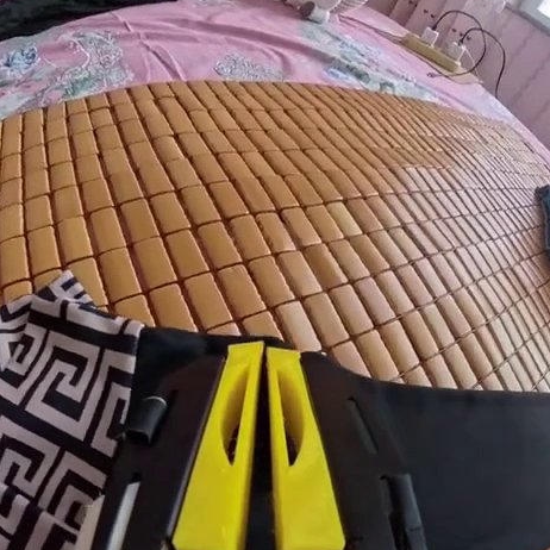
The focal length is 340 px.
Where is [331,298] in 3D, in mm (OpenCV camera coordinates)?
(51, 20, 302)

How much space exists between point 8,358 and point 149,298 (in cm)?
11.8

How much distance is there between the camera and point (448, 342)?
0.312 metres

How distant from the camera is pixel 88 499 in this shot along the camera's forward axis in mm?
149

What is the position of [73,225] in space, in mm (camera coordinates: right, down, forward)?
(-182, -52, 276)

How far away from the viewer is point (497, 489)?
22.1cm

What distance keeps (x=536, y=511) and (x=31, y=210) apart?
1.885ft

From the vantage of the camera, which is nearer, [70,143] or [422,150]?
[70,143]

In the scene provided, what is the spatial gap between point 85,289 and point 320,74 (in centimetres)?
59.5

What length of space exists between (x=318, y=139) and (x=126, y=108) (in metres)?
0.257

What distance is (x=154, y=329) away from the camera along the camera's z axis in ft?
0.743

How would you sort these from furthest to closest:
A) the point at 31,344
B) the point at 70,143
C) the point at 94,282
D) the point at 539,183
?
the point at 539,183
the point at 70,143
the point at 94,282
the point at 31,344

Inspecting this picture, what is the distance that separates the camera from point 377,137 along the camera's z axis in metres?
0.509

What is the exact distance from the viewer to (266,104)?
1.562 feet

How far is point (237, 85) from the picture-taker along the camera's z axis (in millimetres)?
495

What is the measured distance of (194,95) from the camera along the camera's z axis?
446 mm

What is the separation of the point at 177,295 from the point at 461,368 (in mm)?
278

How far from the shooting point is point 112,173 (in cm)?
32.4

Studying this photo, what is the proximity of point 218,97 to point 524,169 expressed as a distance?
0.747 meters

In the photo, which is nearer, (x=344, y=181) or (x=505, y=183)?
(x=344, y=181)

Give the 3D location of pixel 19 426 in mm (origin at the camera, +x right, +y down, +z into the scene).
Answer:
(-166, 89, 162)

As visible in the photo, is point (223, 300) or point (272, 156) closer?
point (223, 300)

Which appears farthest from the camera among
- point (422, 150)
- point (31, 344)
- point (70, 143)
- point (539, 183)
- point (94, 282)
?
point (539, 183)
